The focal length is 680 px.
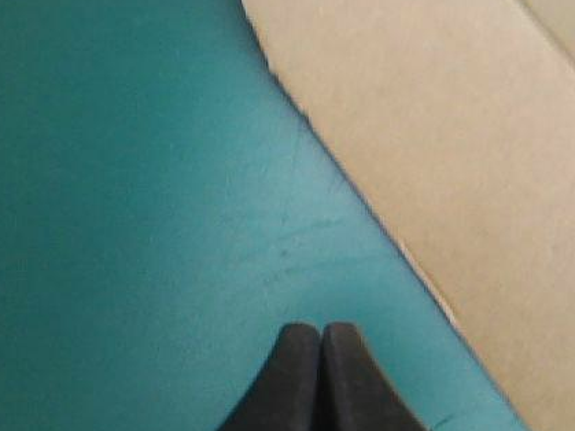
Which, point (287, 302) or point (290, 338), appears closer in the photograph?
point (290, 338)

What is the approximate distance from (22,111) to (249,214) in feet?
0.367

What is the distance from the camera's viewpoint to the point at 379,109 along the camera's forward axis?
288mm

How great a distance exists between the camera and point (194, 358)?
0.290 m

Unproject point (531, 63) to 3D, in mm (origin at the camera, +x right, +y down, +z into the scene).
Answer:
(104, -64, 283)

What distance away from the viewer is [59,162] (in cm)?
30.3

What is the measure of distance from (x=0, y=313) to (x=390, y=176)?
0.177m

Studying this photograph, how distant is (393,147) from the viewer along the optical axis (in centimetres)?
28.5

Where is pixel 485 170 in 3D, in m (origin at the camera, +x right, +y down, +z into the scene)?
(0.083, -0.019, 0.282)

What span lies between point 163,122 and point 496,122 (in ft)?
0.471

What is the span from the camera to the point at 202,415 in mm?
287

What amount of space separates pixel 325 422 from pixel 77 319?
0.723 ft

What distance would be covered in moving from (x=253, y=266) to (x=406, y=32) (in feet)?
0.396

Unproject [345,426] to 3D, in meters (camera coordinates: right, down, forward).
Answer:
(0.007, 0.026, 0.086)

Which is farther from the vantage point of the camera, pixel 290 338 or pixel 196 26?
pixel 196 26

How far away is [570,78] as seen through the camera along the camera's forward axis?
0.282 metres

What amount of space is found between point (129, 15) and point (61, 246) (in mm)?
107

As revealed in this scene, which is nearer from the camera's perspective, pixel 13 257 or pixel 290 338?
pixel 290 338

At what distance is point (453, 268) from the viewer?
0.922 ft

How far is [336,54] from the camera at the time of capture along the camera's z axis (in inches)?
11.45

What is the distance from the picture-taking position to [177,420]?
28.8 centimetres
